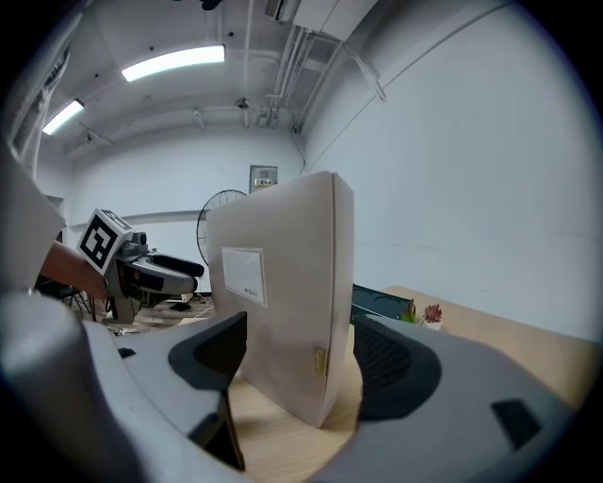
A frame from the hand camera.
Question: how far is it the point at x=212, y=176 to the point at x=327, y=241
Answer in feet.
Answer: Around 8.1 feet

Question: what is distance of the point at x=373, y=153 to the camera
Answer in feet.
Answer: Around 2.9 feet

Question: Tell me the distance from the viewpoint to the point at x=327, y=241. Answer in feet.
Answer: Around 0.3 feet

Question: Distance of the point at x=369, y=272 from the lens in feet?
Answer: Around 3.3 feet

